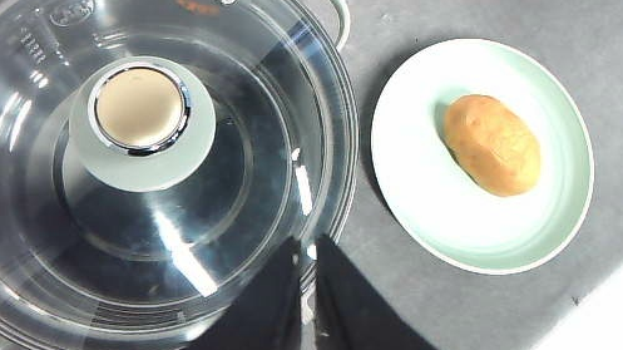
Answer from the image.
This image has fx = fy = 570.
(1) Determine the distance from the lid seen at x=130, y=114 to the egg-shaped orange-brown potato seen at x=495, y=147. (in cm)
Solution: 29.8 centimeters
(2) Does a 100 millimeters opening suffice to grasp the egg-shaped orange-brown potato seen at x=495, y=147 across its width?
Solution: Yes
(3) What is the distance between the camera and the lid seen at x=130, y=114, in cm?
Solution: 26.5 centimeters
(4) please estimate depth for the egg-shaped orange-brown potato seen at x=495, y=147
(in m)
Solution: 0.452 meters
